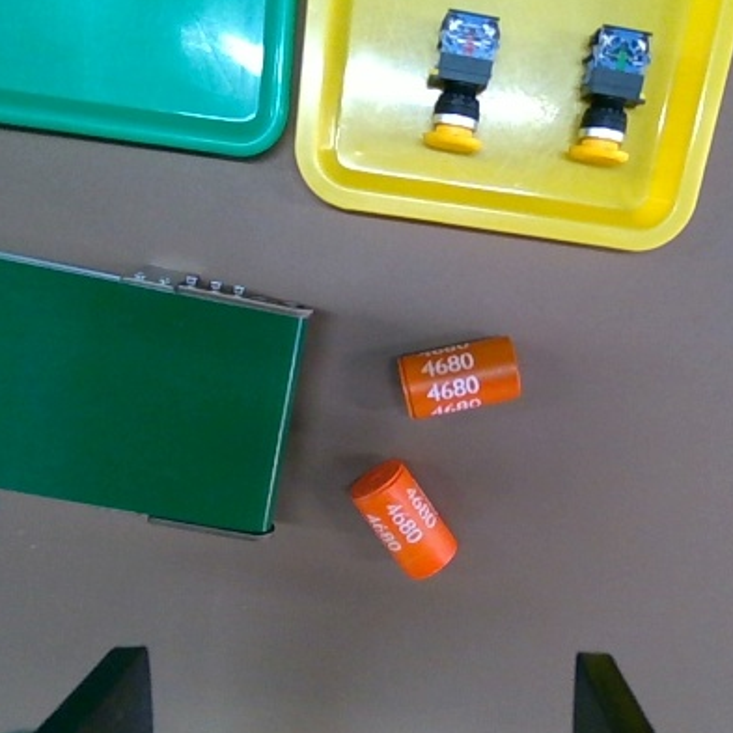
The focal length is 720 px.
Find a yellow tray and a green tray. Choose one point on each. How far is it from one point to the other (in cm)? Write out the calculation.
Yellow tray: pixel (525, 198), depth ~ 49.3 cm
Green tray: pixel (79, 41), depth ~ 45.4 cm
Difference in the image plane ~ 30.2 cm
Depth difference = 49.3 - 45.4 = 3.9 cm
Total distance = sqrt(difference in the image plane**2 + depth difference**2) = sqrt(30.2**2 + 3.9**2) = 30.5 cm
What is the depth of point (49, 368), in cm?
44.6
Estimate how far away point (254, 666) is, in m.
0.60
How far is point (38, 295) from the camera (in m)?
0.43
